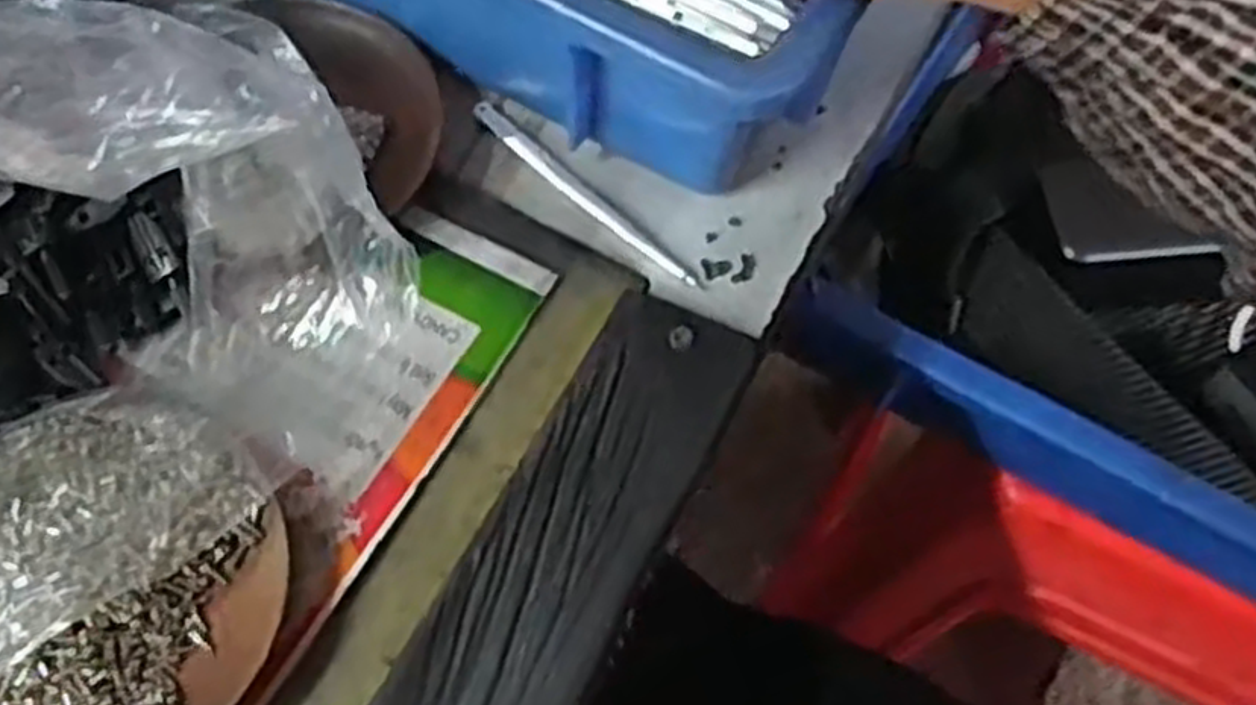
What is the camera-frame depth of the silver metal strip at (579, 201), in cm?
38.8
